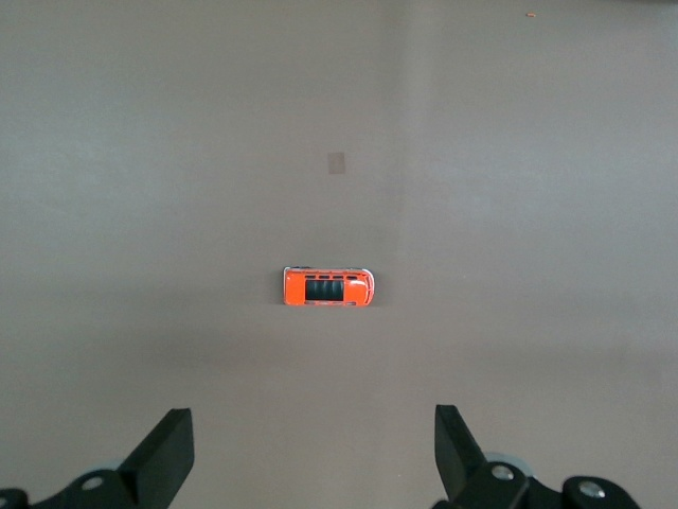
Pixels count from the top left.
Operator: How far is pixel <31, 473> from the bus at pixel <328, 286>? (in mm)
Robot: Somewhere around 522mm.
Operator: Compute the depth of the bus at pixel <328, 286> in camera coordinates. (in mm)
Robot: The bus at pixel <328, 286> sits about 540mm away.
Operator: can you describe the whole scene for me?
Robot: the camera looks down on a mostly empty greyish-beige surface with an orange toy vehicle lying near the middle. two black gripper fingers reach in from the bottom corners. there's also a faint darker square mark above the toy and a tiny orange bit near the top right.
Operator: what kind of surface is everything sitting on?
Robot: it's a plain, smooth greyish-beige surface with a few faint marks.
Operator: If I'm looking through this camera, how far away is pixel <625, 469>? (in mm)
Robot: That's 633mm.
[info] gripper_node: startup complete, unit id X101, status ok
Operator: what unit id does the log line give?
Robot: the unit id in the log is X101.
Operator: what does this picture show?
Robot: a small orange toy vehicle with a black panel on its roof, seen from above on a plain surface, with black gripper fingers at the bottom edge.
